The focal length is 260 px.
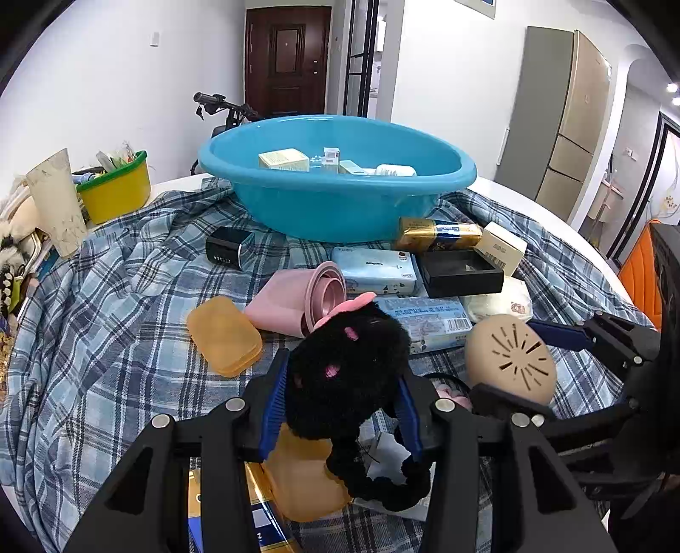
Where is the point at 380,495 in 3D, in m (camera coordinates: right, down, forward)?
(0.019, 0.096, 0.091)

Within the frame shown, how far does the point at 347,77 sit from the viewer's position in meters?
2.309

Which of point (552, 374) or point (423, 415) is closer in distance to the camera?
point (423, 415)

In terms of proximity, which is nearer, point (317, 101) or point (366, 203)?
point (366, 203)

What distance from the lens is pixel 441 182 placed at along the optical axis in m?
0.189

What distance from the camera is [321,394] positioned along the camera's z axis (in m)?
0.089

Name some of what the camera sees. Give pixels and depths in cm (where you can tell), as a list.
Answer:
- checked cloth (106, 306)
- black fluffy toy (344, 374): 9.0 cm

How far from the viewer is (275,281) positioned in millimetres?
201

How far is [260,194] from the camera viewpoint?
221 millimetres

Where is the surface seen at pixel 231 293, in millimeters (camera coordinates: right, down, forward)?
(-93, 6, 211)

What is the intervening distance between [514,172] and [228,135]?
1900 millimetres

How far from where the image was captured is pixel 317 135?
0.399 meters

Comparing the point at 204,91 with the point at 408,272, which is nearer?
the point at 408,272

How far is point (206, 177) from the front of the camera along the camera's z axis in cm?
41.8

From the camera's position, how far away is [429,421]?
0.071 meters

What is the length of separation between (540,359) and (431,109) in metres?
1.667

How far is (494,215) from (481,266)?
140mm

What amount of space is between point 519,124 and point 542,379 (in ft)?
6.451
